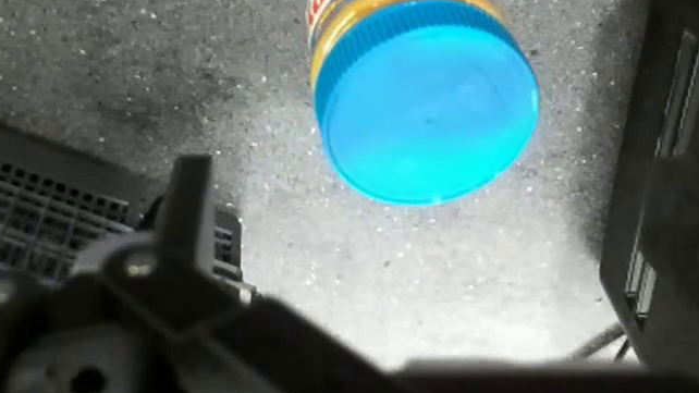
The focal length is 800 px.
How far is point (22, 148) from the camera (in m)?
0.403
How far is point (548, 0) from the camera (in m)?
0.380
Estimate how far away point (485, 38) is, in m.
0.243
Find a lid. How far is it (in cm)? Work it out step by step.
Pixel: (432, 111)
Edges: (327, 150), (521, 53)
Apparent span = √((521 − 327)² + (150 − 53)²) = 217 px
True span ≈ 6.8 cm
Distance = focal length × true span / apparent span = 800 × 6.8 / 217 = 25.1 cm
